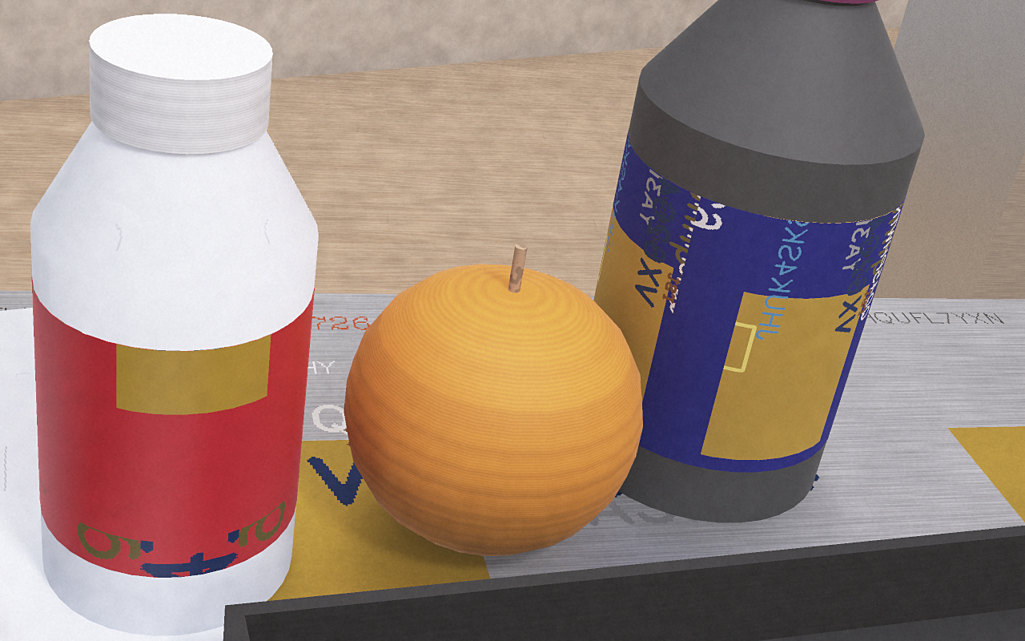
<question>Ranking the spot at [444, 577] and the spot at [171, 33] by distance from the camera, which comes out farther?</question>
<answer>the spot at [444, 577]</answer>
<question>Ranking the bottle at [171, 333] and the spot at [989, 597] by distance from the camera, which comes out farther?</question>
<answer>the spot at [989, 597]</answer>
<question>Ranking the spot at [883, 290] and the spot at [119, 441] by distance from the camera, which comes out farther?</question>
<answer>the spot at [883, 290]</answer>
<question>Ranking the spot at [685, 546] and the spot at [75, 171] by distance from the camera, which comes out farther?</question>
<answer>the spot at [685, 546]</answer>
